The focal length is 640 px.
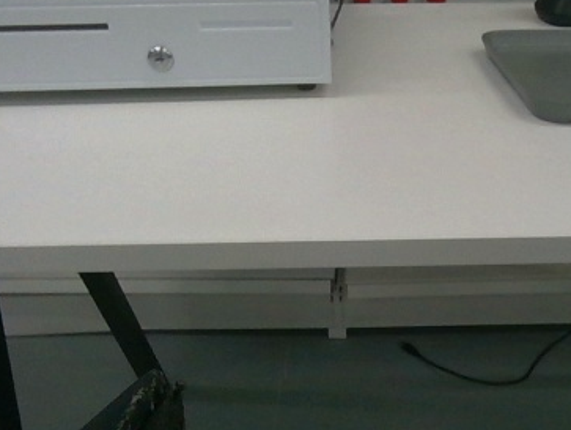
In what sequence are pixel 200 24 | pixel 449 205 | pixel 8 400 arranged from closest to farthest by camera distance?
pixel 449 205 → pixel 200 24 → pixel 8 400

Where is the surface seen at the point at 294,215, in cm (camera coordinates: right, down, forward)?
(0.6, 0.0, 41.7)

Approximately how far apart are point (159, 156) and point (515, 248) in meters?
0.277

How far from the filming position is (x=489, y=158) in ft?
1.559

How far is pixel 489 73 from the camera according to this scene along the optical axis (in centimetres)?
66.1

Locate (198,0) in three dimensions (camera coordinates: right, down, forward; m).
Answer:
(-0.073, -0.184, 0.567)

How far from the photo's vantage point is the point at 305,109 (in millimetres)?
580

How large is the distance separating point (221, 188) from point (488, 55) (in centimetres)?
38.3

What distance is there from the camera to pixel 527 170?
1.483 ft

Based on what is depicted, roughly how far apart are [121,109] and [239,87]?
0.371ft

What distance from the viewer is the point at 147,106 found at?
602 millimetres

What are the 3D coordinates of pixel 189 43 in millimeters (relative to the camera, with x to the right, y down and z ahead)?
(-84, -152, 583)

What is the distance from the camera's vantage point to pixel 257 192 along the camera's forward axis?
0.448 metres

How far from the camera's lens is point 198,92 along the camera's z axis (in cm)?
62.5

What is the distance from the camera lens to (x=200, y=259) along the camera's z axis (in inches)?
16.05

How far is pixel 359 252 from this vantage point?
0.391 meters

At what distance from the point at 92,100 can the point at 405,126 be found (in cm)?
29.4

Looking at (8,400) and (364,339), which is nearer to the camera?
(8,400)

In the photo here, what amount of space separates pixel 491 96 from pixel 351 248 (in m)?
0.291

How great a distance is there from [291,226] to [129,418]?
12.59 inches

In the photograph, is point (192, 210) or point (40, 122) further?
point (40, 122)

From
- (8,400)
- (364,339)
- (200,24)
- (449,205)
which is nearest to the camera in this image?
(449,205)
